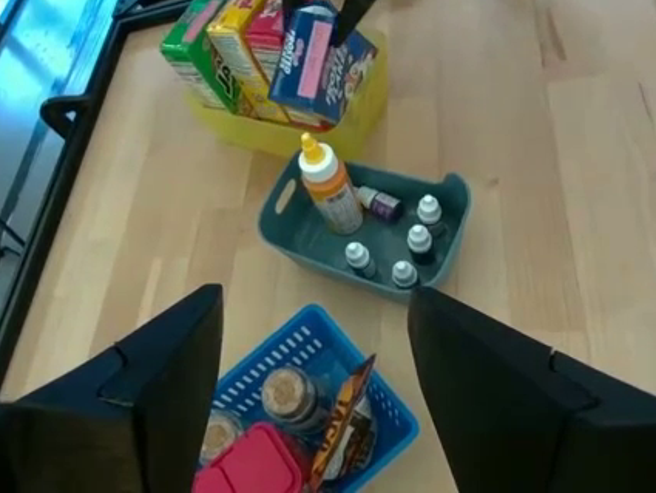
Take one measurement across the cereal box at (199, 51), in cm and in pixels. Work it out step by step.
Physical size ≈ 9.6 cm
Opposite edges: (189, 7), (213, 107)
Apparent size = √((213 − 189)² + (107 − 7)²) = 103 px
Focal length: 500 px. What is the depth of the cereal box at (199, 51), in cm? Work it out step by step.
Distance = focal length × physical size ÷ apparent size = 500 × 9.6 ÷ 103 = 46.6 cm
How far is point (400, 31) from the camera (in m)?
0.542
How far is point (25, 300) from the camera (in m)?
0.544
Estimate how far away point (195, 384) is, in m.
0.081
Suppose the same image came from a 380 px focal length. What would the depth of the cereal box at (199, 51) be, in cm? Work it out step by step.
Distance = focal length × physical size ÷ apparent size = 380 × 9.6 ÷ 103 = 35.4 cm
